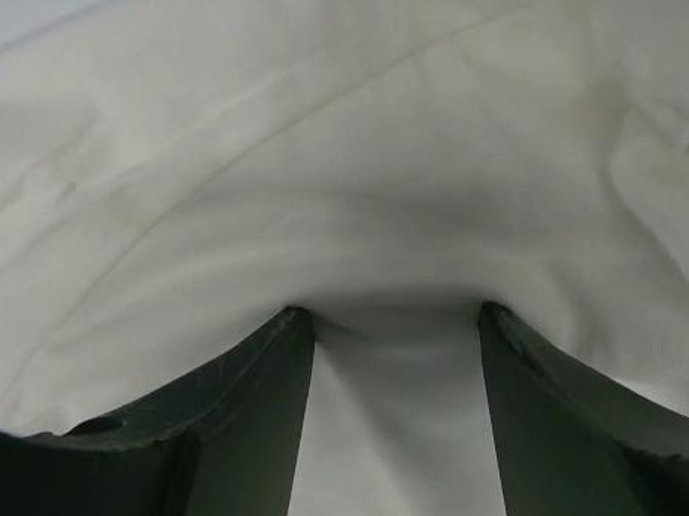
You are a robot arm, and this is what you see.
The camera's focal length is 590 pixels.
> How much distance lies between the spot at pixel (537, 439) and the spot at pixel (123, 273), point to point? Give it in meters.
0.103 m
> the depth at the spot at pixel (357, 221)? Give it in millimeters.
136 mm
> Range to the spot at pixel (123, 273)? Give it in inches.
5.7 in
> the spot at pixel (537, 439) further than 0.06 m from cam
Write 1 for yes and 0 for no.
1
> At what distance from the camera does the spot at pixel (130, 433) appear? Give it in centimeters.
7.0 cm
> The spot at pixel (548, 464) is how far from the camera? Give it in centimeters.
8.0 cm
